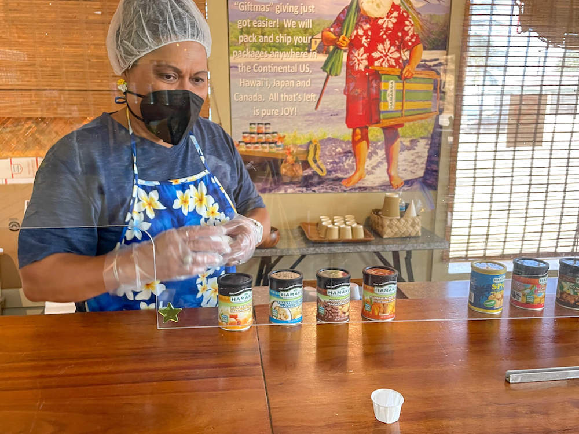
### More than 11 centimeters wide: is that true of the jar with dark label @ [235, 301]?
nope

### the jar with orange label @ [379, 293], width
Approximately 6.1 centimeters.

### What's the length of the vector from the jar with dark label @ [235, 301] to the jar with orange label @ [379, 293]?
Just about 26.7 centimeters.

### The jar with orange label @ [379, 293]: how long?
Best guess, 10.2 centimeters.

